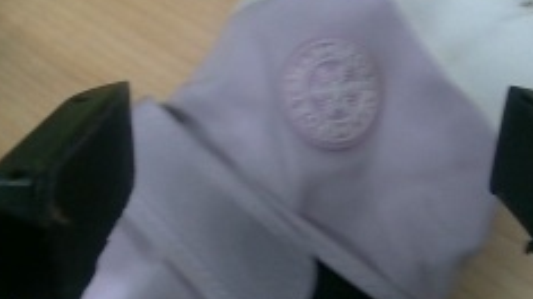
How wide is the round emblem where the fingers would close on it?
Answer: around 1.0 in
